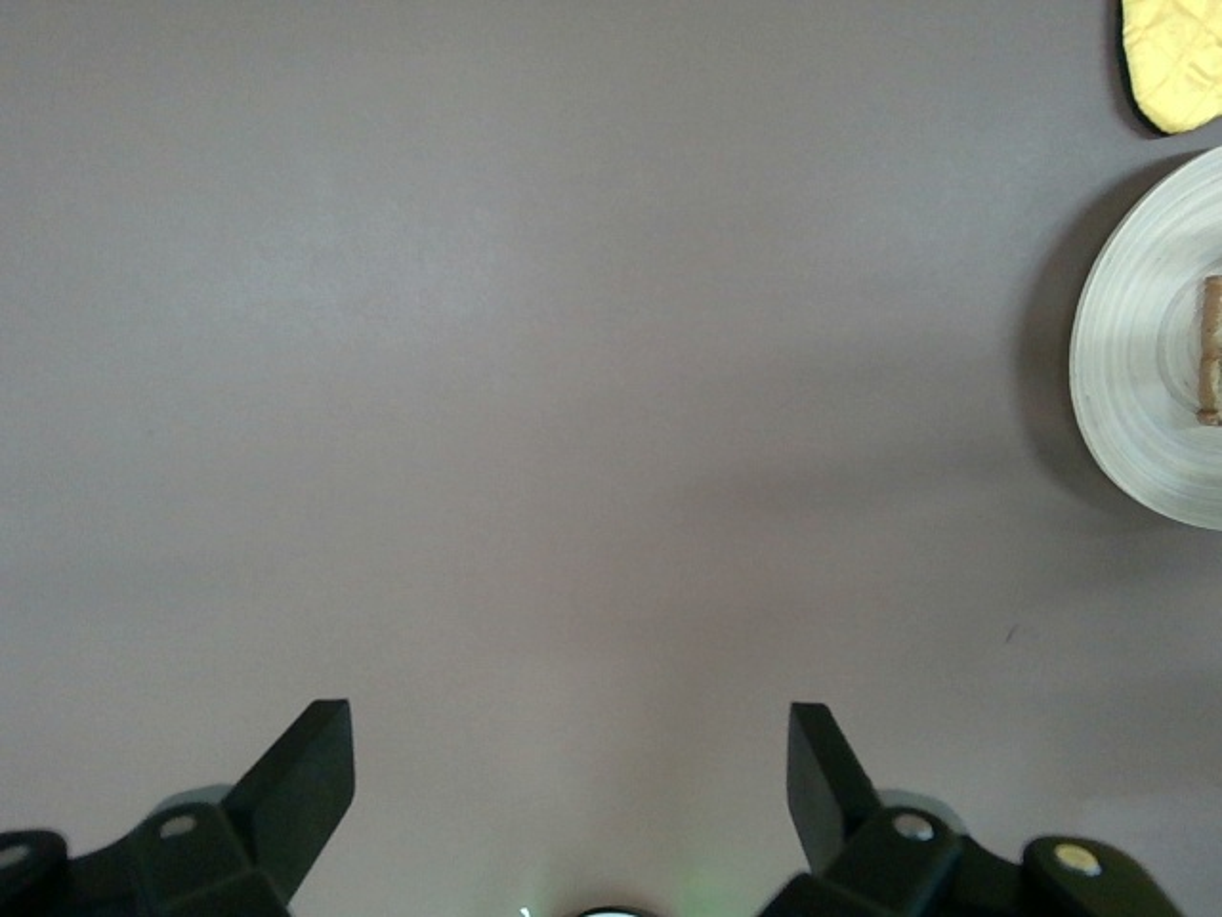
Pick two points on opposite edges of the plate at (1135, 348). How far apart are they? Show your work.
Real size ~ 24.2 cm
Edge pixels: (1145, 195), (1145, 505)
Apparent size = 505 - 195 = 310 px
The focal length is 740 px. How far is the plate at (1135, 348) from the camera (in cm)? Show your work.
Depth = focal length * real size / apparent size = 740 * 24.2 / 310 = 57.8 cm
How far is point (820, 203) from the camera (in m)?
0.575
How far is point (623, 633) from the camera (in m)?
0.648
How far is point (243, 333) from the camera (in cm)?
59.4
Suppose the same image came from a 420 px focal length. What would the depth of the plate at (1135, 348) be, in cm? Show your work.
Depth = focal length * real size / apparent size = 420 * 24.2 / 310 = 32.8 cm
